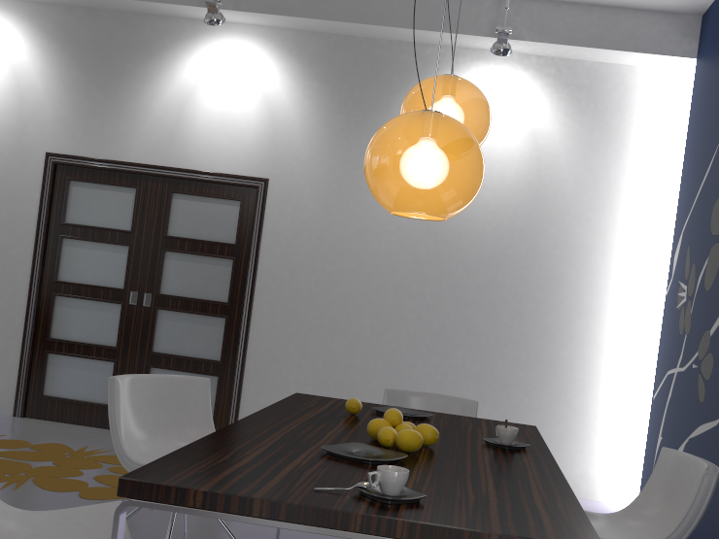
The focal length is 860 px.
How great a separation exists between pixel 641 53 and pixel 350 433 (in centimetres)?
415

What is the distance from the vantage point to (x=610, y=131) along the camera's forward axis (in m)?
6.28

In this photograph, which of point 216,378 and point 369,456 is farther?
point 216,378

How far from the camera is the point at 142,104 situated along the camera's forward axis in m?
6.75

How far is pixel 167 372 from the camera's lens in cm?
666

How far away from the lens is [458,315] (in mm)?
6363

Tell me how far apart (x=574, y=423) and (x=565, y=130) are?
2159mm

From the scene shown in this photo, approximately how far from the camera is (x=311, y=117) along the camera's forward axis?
658 centimetres

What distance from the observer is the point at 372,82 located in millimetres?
6526

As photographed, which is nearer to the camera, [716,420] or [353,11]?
[716,420]

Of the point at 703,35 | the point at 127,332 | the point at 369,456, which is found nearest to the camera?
the point at 369,456

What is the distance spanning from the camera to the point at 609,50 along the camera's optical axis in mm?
6023

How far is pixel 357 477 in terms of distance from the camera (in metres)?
2.31

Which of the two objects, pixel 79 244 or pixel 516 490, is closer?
pixel 516 490

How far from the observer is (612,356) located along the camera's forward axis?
6.21m

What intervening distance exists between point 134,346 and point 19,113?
2.02m

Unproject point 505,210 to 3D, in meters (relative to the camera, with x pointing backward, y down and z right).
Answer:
(-6.35, -0.44, 1.08)

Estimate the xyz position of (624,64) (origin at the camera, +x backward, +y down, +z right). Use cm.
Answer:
(-630, -150, 194)

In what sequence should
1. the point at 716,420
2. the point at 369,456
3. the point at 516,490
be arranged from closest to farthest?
the point at 516,490 → the point at 369,456 → the point at 716,420

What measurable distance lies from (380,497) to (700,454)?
3099mm

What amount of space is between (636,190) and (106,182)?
401cm

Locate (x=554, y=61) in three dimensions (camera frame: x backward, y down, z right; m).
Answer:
(-6.36, -1.53, 1.44)

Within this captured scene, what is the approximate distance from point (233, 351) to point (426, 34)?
2.74 meters
